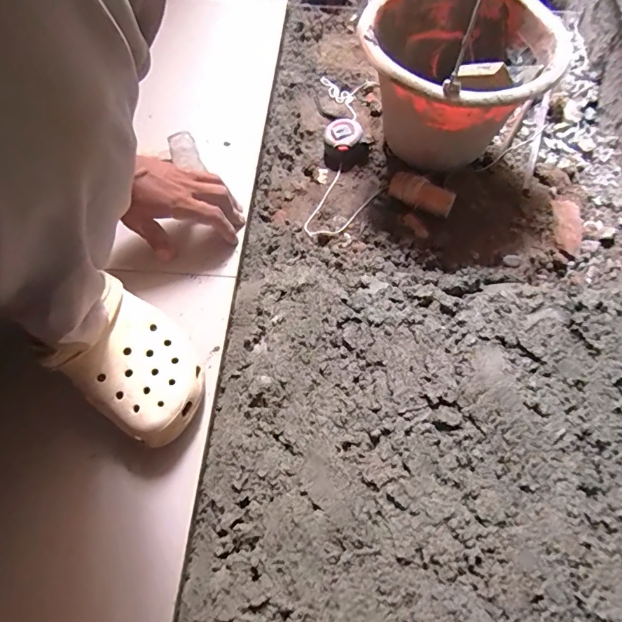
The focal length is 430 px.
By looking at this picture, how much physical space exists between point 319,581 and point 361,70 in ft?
2.476

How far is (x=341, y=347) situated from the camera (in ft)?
1.601

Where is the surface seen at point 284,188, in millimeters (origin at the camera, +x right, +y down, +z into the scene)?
(-39, -180, 634)

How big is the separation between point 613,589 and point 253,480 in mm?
330

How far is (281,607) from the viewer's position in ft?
1.236

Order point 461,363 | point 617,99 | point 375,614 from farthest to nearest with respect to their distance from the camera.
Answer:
point 617,99 > point 461,363 > point 375,614

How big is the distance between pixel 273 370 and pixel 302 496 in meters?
0.129

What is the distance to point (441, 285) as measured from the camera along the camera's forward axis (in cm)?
52.4

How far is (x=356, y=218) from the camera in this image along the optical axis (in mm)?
595

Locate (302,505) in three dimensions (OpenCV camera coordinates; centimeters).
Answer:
(-0.8, 18.6, 41.2)

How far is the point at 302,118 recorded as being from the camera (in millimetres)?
689

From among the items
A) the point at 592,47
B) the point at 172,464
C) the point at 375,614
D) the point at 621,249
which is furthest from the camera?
the point at 592,47

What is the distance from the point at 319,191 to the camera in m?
0.634

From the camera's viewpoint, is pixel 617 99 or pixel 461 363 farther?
pixel 617 99

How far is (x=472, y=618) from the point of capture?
36.3 cm

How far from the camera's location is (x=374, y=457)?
16.80 inches

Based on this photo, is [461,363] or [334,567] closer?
[334,567]

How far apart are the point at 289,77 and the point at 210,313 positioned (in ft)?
1.518

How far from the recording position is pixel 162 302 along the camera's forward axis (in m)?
0.508

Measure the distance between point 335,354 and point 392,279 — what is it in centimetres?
12.2

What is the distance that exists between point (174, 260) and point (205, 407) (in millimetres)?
181

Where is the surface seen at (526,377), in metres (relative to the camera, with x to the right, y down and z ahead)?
(0.231, 0.071, 0.455)

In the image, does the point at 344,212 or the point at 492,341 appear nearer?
the point at 492,341
